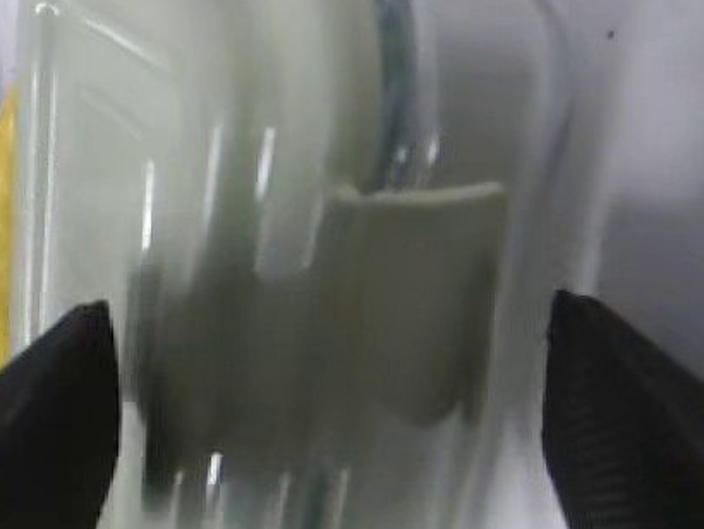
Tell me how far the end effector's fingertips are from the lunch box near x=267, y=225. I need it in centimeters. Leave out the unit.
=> 2.8
